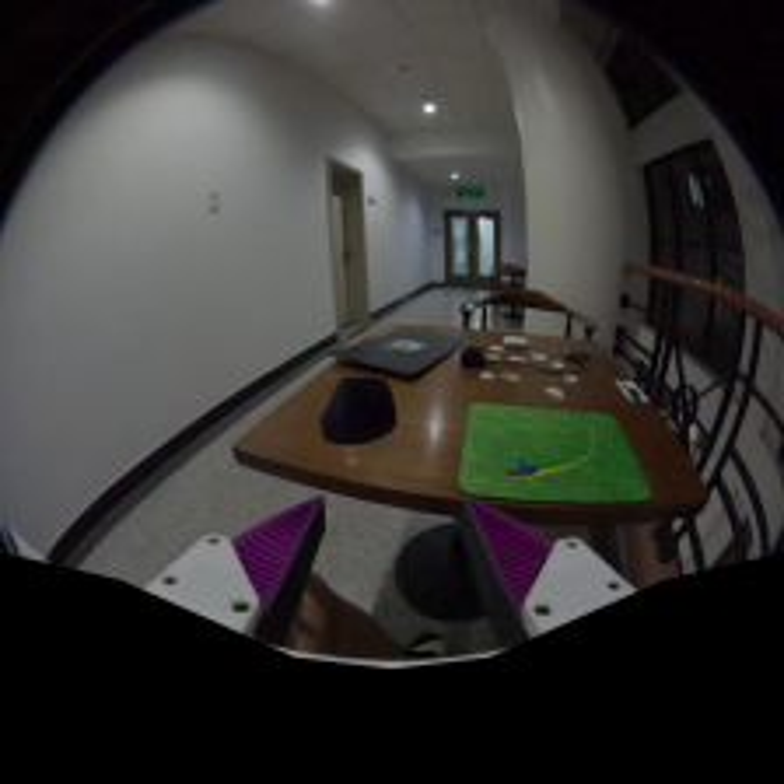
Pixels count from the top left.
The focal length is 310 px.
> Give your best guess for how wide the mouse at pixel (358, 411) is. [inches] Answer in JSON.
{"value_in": 3.7}
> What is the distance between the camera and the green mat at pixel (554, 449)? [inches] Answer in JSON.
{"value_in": 14.3}
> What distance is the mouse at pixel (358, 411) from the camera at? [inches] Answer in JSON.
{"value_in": 16.3}
